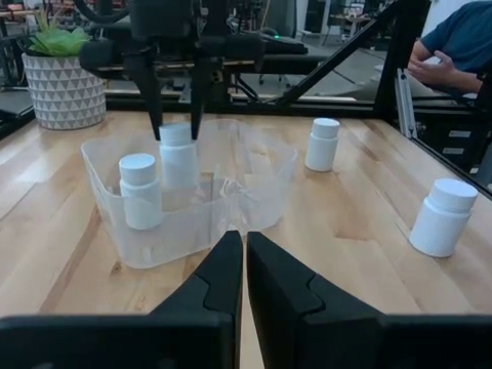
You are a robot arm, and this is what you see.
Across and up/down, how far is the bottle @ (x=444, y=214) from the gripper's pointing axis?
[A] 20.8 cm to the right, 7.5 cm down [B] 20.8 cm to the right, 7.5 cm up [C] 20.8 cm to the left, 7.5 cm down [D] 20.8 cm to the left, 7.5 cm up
A
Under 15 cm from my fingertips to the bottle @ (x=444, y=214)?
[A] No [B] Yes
A
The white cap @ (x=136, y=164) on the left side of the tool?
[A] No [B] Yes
B
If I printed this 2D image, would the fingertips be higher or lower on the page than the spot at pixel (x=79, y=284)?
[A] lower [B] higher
B
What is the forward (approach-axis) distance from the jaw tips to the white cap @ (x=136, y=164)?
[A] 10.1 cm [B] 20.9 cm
B
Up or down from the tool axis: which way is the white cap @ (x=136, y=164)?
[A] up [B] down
B
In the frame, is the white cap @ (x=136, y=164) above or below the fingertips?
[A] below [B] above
B
